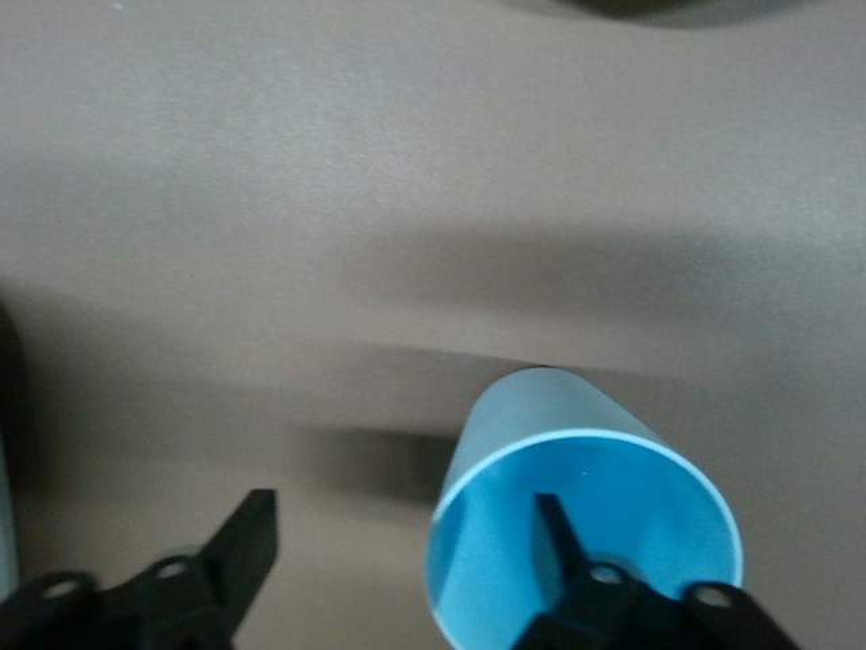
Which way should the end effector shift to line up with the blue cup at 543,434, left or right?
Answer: Right
